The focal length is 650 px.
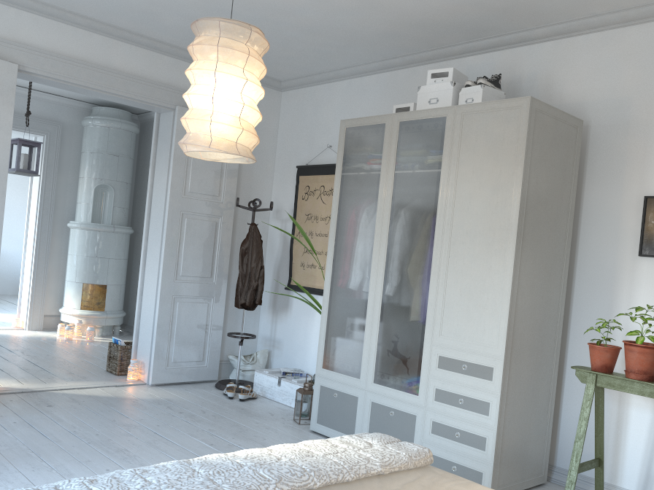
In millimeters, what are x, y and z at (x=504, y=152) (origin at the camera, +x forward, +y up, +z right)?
(3567, 506, 963)

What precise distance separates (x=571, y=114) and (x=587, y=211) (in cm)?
62

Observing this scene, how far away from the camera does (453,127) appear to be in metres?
3.81

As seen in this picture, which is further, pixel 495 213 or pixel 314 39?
pixel 314 39

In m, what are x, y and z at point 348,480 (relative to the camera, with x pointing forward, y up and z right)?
(1.91, -0.70, 0.06)

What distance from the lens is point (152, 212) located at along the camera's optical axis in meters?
5.55

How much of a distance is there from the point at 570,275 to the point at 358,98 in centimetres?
237

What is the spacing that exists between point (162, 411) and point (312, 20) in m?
2.94

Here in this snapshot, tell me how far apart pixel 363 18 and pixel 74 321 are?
5113mm

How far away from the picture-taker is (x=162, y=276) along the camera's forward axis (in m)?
5.34

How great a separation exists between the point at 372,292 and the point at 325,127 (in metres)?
2.08

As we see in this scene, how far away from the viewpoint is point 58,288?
783 centimetres

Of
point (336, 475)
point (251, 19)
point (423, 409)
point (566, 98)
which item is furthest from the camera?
point (251, 19)

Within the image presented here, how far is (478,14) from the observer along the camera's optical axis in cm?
410

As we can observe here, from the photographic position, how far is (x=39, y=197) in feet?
25.0

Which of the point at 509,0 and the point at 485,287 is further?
the point at 509,0

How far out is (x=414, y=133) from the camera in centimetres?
689

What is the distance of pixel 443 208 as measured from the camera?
382 cm

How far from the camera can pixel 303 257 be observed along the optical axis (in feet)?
18.9

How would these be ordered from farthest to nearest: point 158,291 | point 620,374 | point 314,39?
point 158,291 > point 314,39 > point 620,374

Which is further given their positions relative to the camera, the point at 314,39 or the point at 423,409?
the point at 314,39

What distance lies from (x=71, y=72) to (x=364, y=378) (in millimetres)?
3095

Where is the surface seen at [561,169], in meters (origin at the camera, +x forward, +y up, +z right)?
(3.76, 0.43, 1.34)
